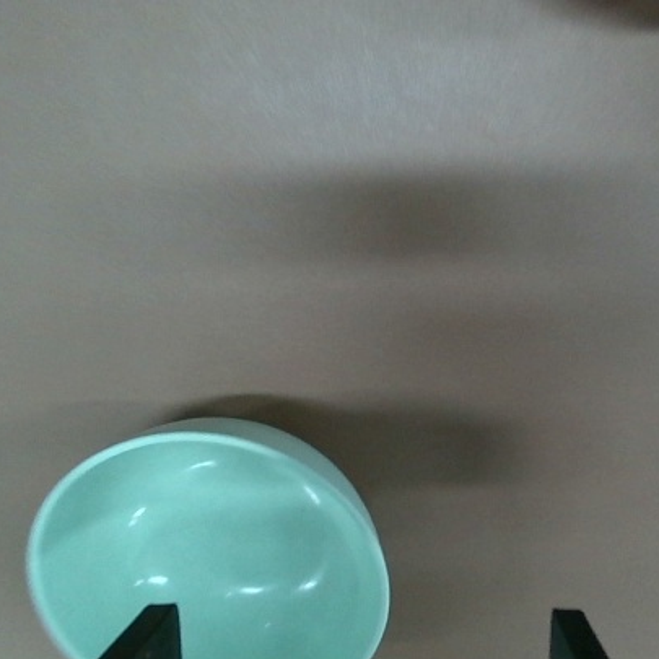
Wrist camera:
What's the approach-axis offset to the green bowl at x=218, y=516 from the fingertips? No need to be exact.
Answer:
around 11 cm
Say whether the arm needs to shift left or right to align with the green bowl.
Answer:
left
